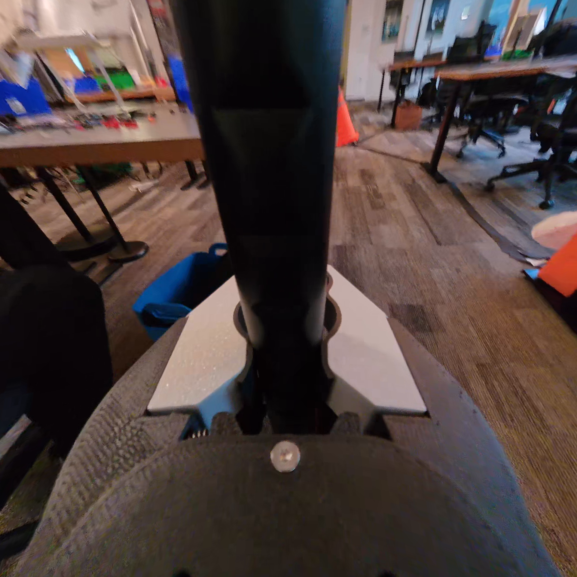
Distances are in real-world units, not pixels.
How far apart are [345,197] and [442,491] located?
2.185 meters

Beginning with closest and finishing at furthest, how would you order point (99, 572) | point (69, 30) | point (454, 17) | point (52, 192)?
1. point (99, 572)
2. point (69, 30)
3. point (52, 192)
4. point (454, 17)

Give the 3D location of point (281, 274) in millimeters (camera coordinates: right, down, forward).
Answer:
(-2, -4, 64)

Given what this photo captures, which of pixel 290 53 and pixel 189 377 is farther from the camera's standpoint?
pixel 189 377

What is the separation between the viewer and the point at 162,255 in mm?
1544

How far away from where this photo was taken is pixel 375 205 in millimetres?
1882

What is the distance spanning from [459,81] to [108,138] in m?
2.469

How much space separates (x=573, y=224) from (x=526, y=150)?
251.4 centimetres

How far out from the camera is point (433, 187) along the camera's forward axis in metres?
2.047

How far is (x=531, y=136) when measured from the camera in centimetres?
159.8

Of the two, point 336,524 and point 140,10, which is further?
point 140,10

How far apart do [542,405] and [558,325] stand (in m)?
0.408

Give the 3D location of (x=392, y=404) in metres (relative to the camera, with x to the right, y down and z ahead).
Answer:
(0.027, 0.030, 0.063)

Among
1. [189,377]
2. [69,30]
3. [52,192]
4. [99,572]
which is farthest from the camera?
[52,192]

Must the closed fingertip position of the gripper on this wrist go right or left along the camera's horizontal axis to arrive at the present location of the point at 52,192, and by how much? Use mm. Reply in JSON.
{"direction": "left", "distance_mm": 1371}

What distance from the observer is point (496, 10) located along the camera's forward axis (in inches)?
182.78

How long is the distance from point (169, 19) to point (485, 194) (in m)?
2.198

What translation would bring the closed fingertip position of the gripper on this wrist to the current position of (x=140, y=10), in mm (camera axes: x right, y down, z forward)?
(-3050, -5692, 4826)

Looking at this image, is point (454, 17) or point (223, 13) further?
point (454, 17)

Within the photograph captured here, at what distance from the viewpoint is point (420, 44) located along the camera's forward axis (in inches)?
192.29

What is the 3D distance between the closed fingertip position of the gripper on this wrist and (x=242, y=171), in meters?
0.103

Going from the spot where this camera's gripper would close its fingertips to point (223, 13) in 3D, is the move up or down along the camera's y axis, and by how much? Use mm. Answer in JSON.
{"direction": "up", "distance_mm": 27}

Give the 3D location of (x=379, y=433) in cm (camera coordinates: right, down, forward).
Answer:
(2.4, 3.8, 6.4)

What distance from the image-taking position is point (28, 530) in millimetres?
563

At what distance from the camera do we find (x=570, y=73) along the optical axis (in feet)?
4.607

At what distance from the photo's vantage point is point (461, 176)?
218.6cm

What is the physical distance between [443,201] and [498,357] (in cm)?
139.8
